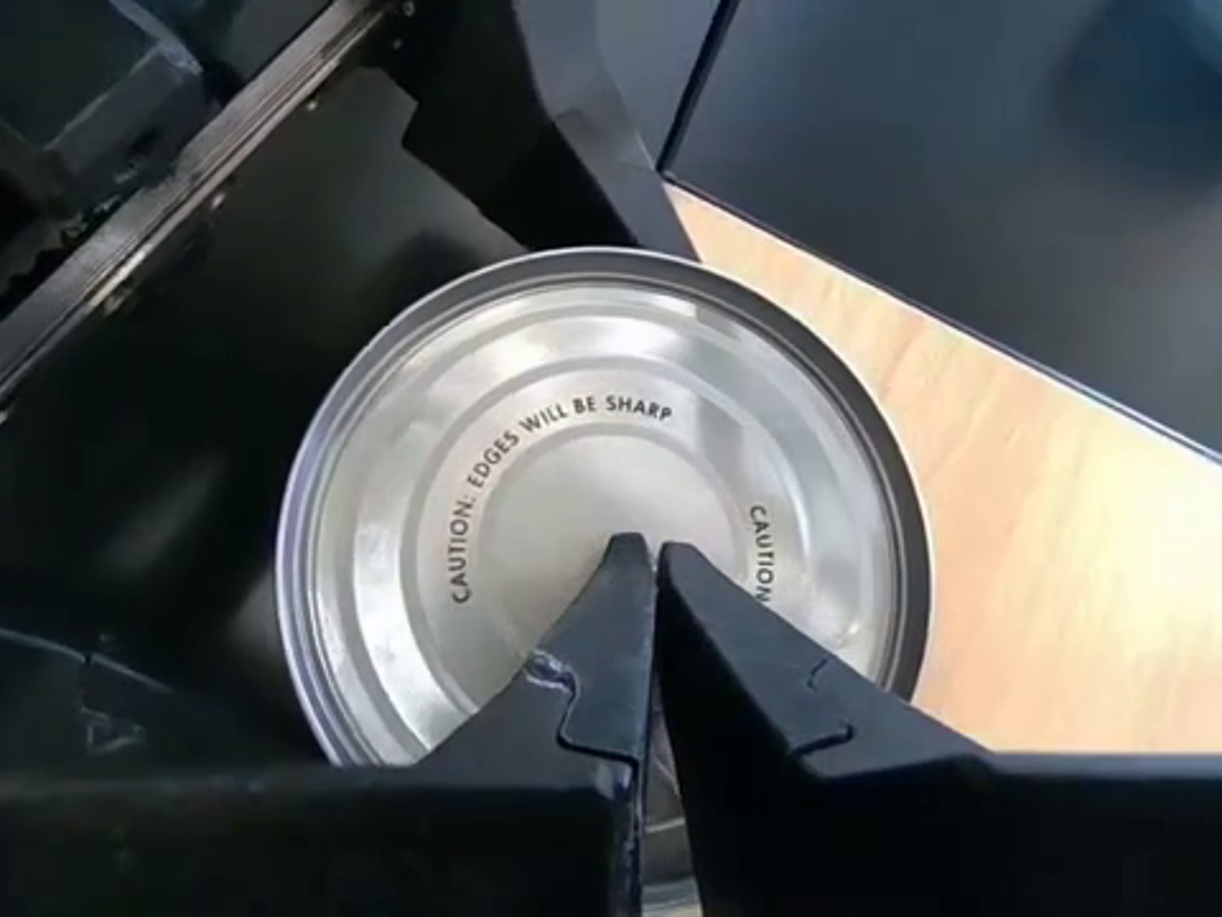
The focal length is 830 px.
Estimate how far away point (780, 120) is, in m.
0.18
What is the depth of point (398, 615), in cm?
10.8
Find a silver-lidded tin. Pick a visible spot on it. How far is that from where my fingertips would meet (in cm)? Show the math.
Where the fingertips would meet: pixel (669, 595), depth: about 10.9 cm
Silver-lidded tin: pixel (596, 396), depth: about 11.4 cm
Ahead = object depth - fingertip depth = 11.4 - 10.9 = 0.5 cm
Right of the fingertips: about -0.9 cm
Down from the fingertips: about -2.6 cm
Distance = sqrt(ahead^2 + right^2 + down^2) = sqrt(0.5^2 + (-0.9)^2 + (-2.6)^2) = 2.8 cm
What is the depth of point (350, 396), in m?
0.11
